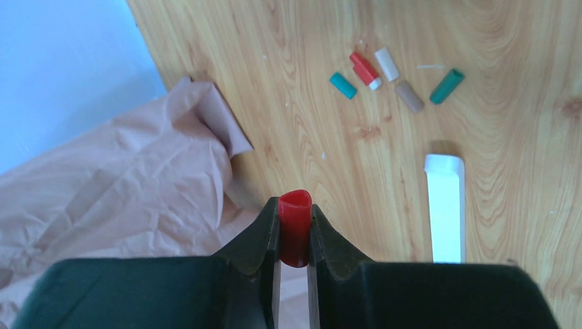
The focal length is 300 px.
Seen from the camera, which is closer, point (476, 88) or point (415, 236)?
point (476, 88)

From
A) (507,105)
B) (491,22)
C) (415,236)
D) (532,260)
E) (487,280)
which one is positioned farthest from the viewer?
(415,236)

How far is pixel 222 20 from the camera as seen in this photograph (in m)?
0.39

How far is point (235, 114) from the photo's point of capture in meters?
0.47

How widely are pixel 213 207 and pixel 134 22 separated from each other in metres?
0.38

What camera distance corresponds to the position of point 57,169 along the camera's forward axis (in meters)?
0.36

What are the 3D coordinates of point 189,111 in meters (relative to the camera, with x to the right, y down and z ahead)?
(-0.159, -0.084, 0.442)

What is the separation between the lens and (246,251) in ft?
0.27

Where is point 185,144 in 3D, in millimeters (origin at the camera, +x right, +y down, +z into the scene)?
(-161, -34, 431)

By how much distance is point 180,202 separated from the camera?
42.7 cm

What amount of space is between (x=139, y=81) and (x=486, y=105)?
1.904 ft

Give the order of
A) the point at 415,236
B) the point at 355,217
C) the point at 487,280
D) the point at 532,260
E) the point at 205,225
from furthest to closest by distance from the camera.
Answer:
1. the point at 205,225
2. the point at 355,217
3. the point at 415,236
4. the point at 532,260
5. the point at 487,280

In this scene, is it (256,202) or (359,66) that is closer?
(359,66)

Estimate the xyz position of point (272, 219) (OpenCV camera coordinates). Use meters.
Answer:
(-0.009, 0.019, 0.110)

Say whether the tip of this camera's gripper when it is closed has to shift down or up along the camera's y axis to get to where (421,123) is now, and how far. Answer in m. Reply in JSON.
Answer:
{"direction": "up", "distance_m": 0.062}

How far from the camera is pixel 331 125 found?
0.36 metres

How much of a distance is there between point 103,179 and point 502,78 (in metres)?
0.46

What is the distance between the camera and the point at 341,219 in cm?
43.6

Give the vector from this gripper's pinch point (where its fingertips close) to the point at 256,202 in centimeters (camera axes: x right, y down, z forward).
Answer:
(-7.6, 4.9, 42.1)

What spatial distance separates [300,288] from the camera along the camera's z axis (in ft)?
1.62

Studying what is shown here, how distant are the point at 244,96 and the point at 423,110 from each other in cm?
25.6

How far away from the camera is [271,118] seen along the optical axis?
16.63 inches

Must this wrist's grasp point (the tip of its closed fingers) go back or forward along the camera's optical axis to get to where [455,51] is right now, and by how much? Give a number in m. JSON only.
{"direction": "forward", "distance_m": 0.089}

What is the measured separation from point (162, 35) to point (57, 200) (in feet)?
0.98

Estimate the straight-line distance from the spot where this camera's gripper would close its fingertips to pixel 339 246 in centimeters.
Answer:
6.5

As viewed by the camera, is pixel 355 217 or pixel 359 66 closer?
pixel 359 66
